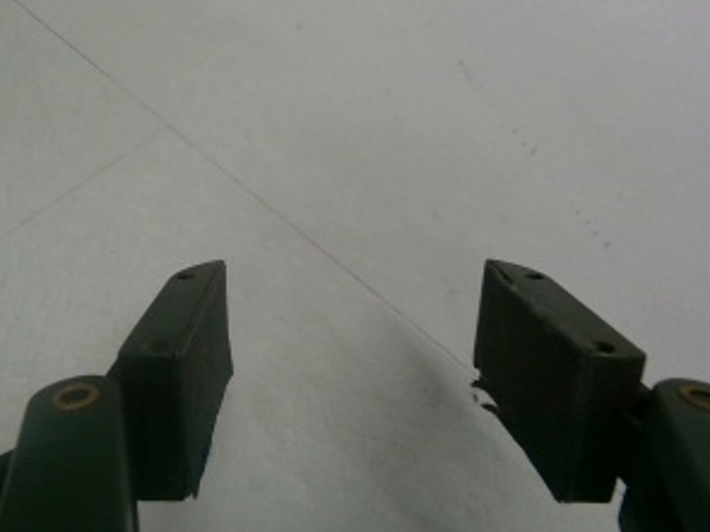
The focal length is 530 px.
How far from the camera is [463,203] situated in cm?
15.0

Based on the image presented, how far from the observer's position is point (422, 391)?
4.77 inches

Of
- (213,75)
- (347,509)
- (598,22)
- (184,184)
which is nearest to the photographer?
(347,509)

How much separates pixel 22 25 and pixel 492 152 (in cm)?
15.7

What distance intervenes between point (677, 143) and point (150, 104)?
164 mm

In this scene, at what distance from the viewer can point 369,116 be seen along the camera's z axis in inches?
6.38

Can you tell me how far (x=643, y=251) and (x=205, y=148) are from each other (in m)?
0.125

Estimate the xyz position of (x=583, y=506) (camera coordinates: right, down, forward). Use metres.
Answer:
(0.047, 0.050, 0.111)

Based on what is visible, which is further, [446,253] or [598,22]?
[598,22]

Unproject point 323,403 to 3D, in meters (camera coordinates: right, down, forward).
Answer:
(-0.007, 0.031, 0.116)

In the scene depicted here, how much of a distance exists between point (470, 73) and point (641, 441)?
0.466ft

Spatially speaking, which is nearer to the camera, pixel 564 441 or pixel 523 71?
pixel 564 441

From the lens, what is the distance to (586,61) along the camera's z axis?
0.189m

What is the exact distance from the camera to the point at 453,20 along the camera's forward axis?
0.191m

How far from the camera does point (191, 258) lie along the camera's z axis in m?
0.129

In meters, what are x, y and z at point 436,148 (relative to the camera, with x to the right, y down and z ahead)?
(0.024, -0.035, 0.159)

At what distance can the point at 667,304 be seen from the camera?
0.143 m

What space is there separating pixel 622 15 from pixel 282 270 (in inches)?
6.62

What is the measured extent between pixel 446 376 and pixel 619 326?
0.158ft

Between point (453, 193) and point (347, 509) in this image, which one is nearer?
point (347, 509)

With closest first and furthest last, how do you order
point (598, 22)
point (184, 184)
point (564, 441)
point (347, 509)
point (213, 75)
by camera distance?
point (564, 441)
point (347, 509)
point (184, 184)
point (213, 75)
point (598, 22)

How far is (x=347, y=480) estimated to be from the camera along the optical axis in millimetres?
109

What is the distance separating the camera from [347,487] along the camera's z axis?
10.8 cm
